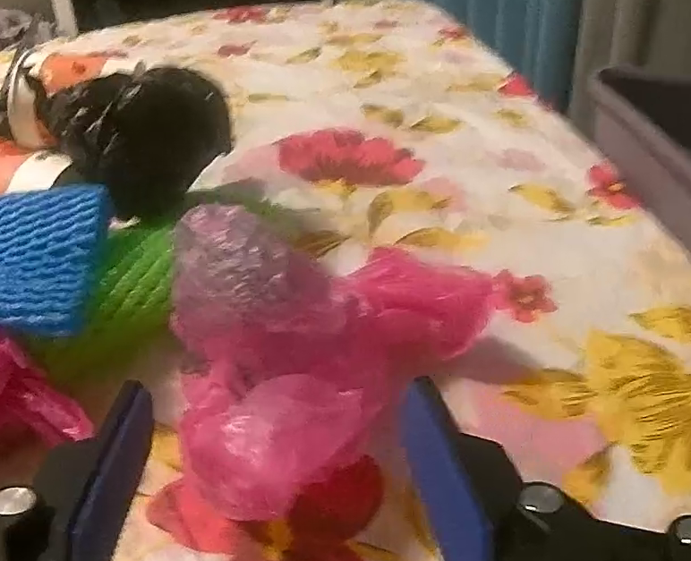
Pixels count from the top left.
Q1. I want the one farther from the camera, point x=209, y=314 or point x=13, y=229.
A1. point x=13, y=229

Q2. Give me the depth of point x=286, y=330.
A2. about 13.6 centimetres

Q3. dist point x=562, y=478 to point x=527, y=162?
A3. about 20.2 centimetres

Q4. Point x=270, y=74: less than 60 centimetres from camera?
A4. yes

